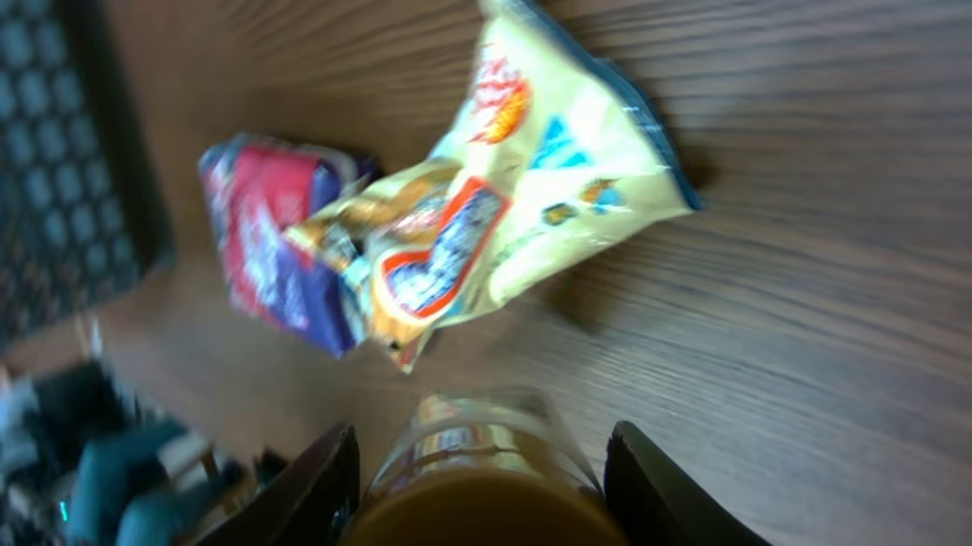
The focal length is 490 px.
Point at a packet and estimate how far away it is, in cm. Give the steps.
Position in the image: (549, 176)
Endpoints: (351, 289), (624, 78)
Apparent size = √((624 - 351)² + (289 - 78)²) = 345 px
Real size ≈ 18.2 cm
Depth = focal length × real size / apparent size = 490 × 18.2 / 345 = 25.8 cm
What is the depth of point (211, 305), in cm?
52.3
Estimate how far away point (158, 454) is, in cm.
200.0
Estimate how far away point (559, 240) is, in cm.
25.2
